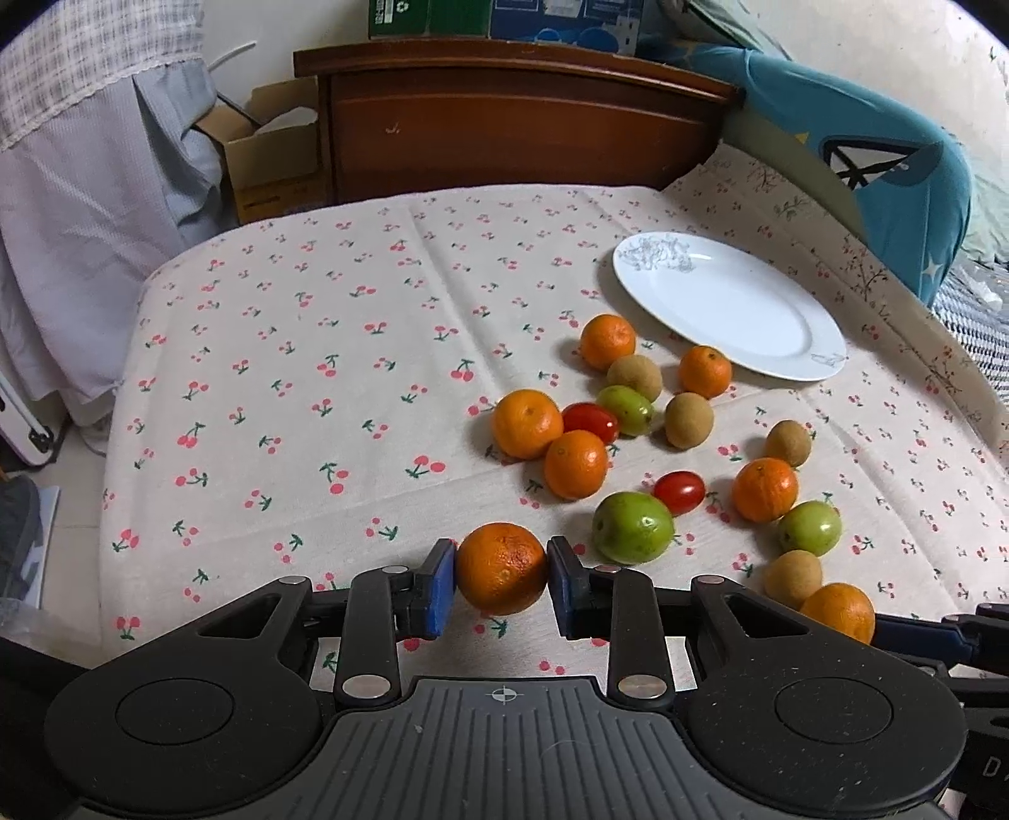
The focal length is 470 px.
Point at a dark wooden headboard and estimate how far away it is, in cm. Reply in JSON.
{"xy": [411, 115], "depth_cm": 37.9}
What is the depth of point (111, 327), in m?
0.432
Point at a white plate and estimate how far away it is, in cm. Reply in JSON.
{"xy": [716, 294], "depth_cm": 33.9}
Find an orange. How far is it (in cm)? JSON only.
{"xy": [499, 562], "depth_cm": 13.5}
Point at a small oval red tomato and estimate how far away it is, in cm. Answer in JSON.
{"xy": [681, 491], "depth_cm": 19.6}
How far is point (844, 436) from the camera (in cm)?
24.9
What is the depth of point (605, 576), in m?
0.108
